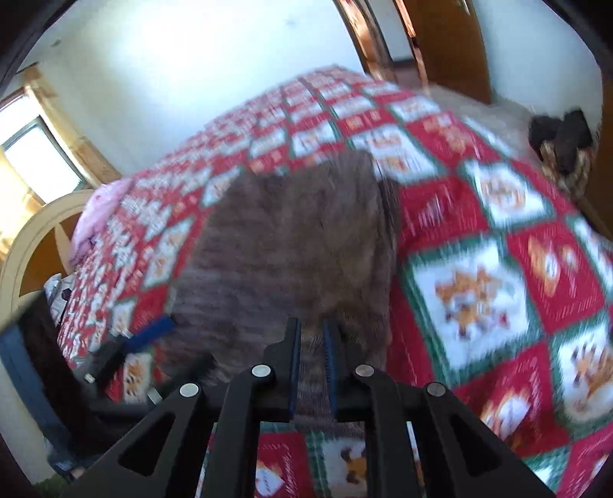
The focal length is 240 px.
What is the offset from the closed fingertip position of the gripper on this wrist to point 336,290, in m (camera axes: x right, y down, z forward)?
(0.014, -0.021, 0.002)

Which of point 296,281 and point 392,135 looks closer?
point 296,281

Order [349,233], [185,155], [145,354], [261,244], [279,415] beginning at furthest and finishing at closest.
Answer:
[185,155], [145,354], [261,244], [349,233], [279,415]

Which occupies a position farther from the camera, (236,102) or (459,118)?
(236,102)

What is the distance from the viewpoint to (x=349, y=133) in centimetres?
31.6

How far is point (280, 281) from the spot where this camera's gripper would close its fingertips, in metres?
0.04

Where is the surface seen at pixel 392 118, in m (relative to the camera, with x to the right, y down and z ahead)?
(0.131, -0.227, 0.302)

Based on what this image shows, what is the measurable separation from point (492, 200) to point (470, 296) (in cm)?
9.7

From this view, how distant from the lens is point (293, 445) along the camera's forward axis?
122 mm

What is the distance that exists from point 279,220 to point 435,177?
15.9 centimetres

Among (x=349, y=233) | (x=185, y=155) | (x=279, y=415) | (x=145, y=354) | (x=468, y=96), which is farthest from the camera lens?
(x=468, y=96)

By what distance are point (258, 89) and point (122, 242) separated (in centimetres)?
179.5

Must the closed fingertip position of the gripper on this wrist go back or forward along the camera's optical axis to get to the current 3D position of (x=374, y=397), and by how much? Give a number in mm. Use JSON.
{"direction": "back", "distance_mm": 71}

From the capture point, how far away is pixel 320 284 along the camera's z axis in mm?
140

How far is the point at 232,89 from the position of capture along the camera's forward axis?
5.138ft

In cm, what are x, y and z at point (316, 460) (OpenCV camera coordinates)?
(0.5, 12.4, 11.1)

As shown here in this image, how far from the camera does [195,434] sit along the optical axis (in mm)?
47

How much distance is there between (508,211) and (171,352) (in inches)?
11.73

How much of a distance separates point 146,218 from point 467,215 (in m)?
0.69

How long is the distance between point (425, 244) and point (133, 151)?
270.3cm

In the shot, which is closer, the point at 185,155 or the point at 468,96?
the point at 185,155

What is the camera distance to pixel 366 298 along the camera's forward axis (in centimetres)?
12.3

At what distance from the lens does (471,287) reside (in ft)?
0.42

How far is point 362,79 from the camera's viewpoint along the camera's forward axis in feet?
1.68

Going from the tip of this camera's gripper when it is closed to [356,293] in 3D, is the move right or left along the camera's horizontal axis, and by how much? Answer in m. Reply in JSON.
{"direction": "right", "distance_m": 0.025}

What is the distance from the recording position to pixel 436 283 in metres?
0.14

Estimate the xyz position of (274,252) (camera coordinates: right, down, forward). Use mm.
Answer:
(-25, -8, 168)
